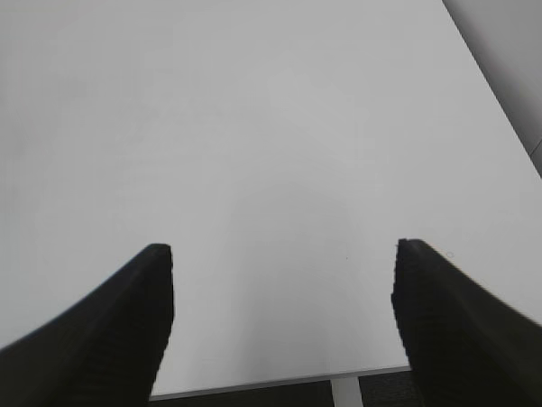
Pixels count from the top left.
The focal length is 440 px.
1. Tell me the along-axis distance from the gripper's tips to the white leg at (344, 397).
0.132 m ahead.
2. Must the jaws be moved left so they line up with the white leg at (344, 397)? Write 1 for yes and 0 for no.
0
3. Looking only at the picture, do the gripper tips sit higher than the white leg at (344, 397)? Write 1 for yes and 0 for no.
1.
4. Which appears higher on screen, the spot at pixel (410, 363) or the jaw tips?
In the camera image, the jaw tips appear higher than the spot at pixel (410, 363).
